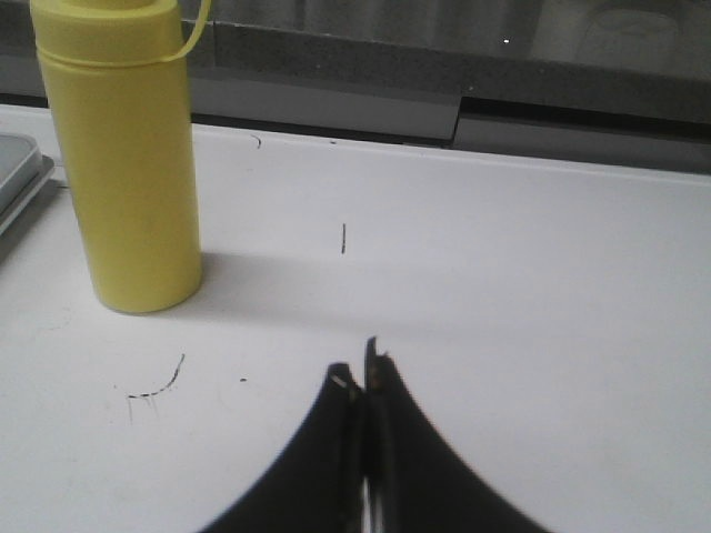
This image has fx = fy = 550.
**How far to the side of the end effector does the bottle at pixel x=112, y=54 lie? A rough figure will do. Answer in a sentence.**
The lateral offset of the bottle at pixel x=112, y=54 from the gripper fingertips is 10 cm left.

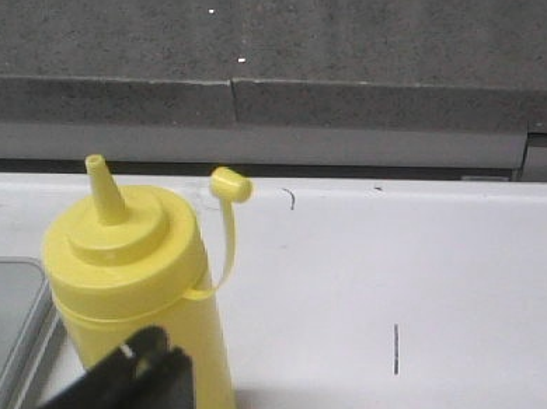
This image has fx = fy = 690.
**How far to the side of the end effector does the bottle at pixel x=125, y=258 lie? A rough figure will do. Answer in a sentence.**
The lateral offset of the bottle at pixel x=125, y=258 from the gripper fingertips is 10 cm left.

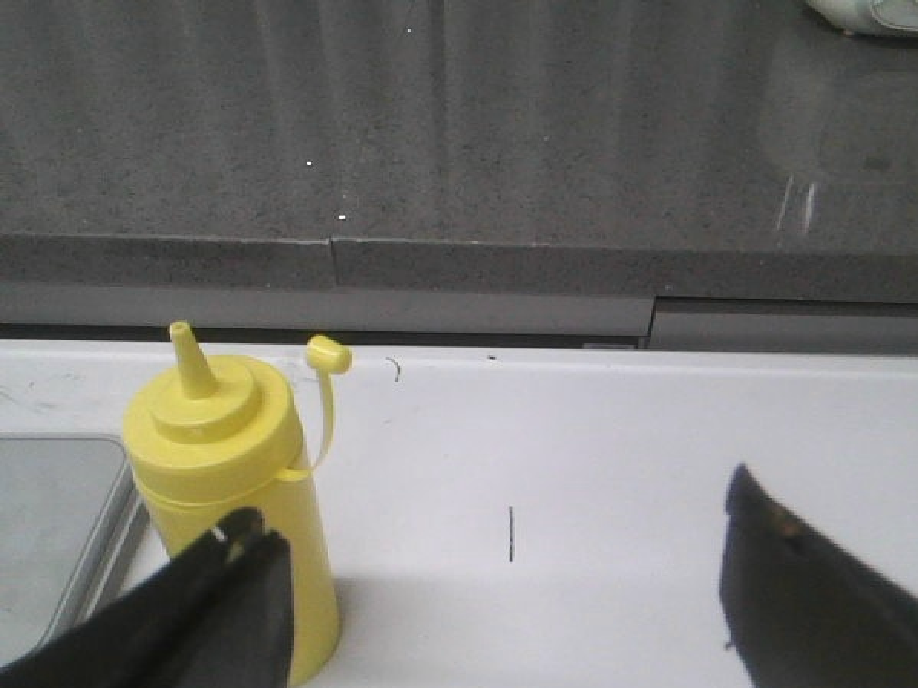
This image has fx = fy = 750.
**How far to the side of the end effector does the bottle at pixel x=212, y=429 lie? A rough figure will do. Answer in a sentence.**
The lateral offset of the bottle at pixel x=212, y=429 from the gripper fingertips is 10 cm left.

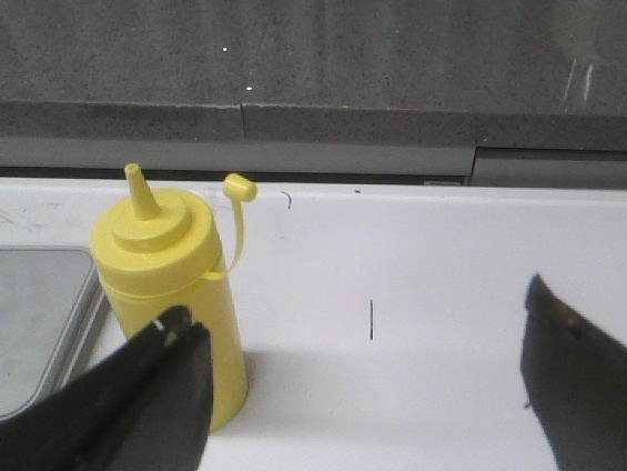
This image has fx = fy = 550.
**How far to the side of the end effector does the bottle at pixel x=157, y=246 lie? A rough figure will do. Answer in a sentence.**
The lateral offset of the bottle at pixel x=157, y=246 from the gripper fingertips is 10 cm left.

